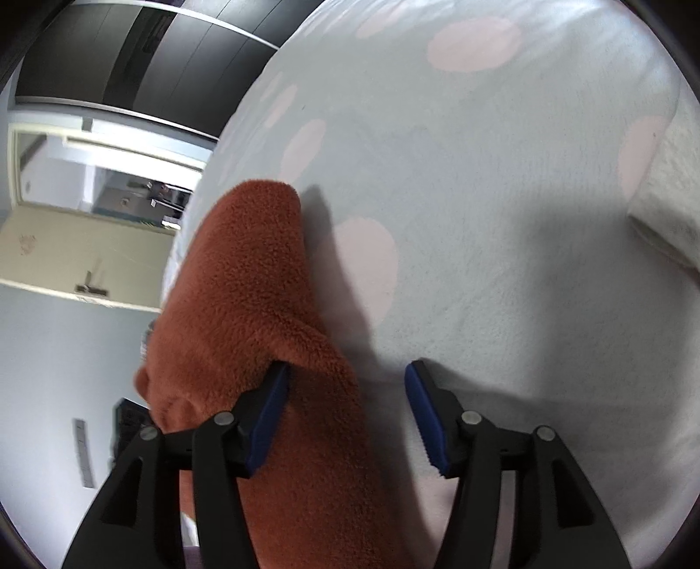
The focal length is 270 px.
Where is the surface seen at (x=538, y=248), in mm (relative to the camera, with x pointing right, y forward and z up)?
(64, 71, 15)

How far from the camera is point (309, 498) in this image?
0.086 meters

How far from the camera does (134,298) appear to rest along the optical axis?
4.702 feet

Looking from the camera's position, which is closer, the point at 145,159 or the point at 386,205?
the point at 386,205

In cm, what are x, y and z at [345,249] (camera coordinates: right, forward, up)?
(0.1, 14.2, 2.4)

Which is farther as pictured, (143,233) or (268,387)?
(143,233)

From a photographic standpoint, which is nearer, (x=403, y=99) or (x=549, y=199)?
(x=549, y=199)

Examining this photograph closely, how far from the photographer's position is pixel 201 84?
1.076 metres

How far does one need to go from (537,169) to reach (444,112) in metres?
0.059

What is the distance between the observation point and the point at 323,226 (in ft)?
0.526

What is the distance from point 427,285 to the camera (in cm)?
10.3

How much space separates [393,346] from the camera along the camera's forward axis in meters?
0.111

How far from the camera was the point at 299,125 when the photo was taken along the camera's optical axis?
21.7 centimetres

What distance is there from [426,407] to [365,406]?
44mm

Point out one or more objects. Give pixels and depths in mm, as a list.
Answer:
- spotted bedsheet (481, 218): 88 mm

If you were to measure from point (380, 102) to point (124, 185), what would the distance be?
480.1 cm

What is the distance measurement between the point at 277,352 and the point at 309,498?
0.065 m

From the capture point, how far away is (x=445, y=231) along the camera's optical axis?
0.326ft
